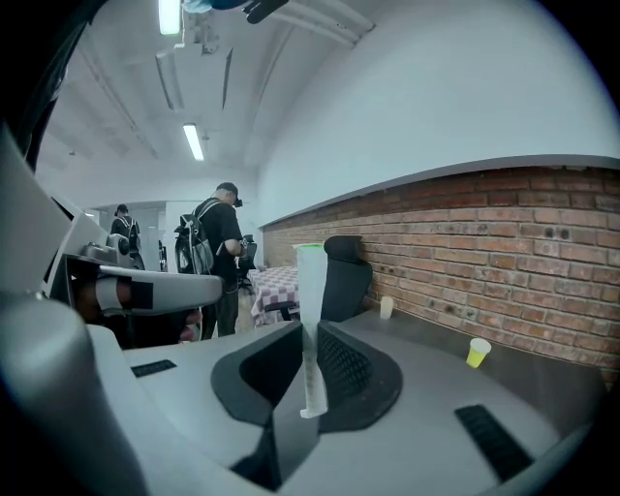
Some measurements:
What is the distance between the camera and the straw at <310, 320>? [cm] 10.2 centimeters
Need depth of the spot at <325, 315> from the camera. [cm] 93.4 centimeters
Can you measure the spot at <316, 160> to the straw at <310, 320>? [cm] 126.0 centimeters
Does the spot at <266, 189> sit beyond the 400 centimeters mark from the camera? no
